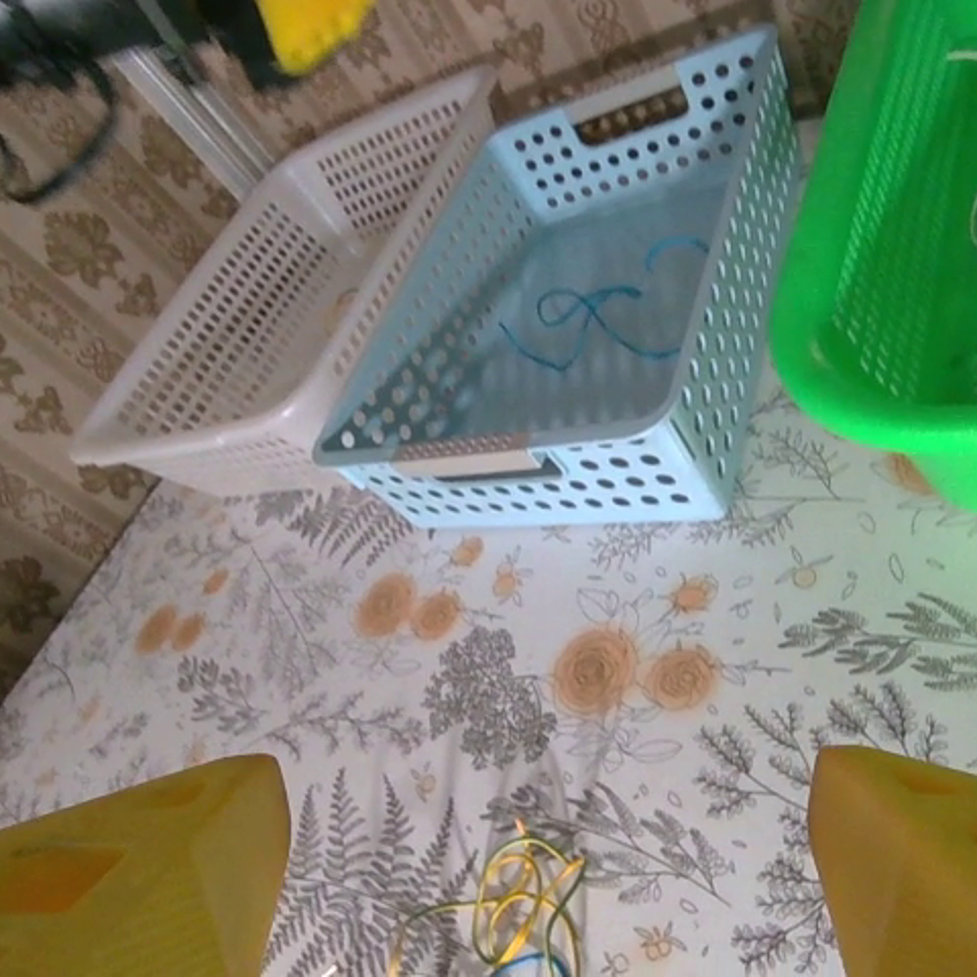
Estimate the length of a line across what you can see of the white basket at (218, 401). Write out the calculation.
Actual size ≈ 36.8 cm
Opposite edges: (182, 484), (472, 70)
Apparent size = √((472 − 182)² + (484 − 70)²) = 505 px
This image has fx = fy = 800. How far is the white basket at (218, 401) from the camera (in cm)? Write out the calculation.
Distance from the camera = focal length × actual size ÷ apparent size = 800 × 36.8 ÷ 505 = 58.3 cm
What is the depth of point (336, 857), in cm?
35.9
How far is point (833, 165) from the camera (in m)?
0.310
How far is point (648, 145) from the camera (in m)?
0.516
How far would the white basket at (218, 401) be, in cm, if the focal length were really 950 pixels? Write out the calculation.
Distance from the camera = focal length × actual size ÷ apparent size = 950 × 36.8 ÷ 505 = 69.2 cm
